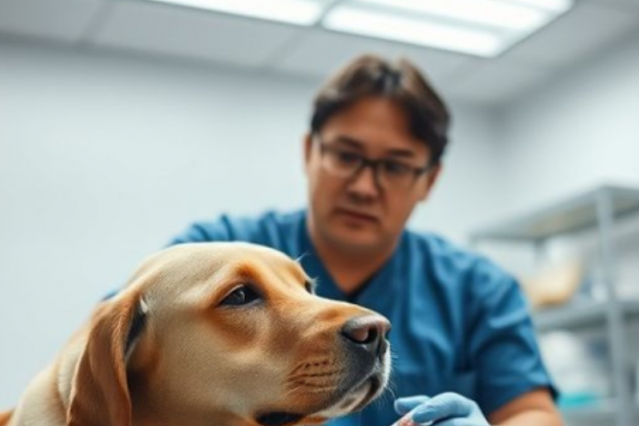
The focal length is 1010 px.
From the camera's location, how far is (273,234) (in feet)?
5.01

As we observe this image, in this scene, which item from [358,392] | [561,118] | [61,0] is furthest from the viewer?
[561,118]

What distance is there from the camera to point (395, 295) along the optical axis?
1508 millimetres

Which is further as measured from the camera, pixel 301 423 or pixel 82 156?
pixel 82 156

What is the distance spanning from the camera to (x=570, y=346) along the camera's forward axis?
3756 millimetres

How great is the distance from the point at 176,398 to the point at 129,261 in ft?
9.69

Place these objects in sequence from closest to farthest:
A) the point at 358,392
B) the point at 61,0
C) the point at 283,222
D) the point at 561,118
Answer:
1. the point at 358,392
2. the point at 283,222
3. the point at 61,0
4. the point at 561,118

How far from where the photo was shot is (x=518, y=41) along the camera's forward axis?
149 inches

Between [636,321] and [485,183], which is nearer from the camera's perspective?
[636,321]

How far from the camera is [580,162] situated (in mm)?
4113

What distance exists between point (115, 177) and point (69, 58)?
1.54ft

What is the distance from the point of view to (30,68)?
145 inches

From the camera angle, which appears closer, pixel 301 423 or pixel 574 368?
pixel 301 423

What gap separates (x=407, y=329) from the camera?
4.79 ft

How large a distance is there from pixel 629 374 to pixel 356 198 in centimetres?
257

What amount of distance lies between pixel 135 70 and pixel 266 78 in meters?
0.55

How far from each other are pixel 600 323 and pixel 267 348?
10.4ft

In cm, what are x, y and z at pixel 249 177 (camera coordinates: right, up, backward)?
(-28, 14, -401)

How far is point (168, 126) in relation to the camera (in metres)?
3.91

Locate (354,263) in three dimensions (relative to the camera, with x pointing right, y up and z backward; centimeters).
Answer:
(5, -8, -152)

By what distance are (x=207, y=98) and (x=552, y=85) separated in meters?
1.45

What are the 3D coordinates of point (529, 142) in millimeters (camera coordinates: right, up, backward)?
(916, 308, -4404)

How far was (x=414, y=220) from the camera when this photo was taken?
4228 mm
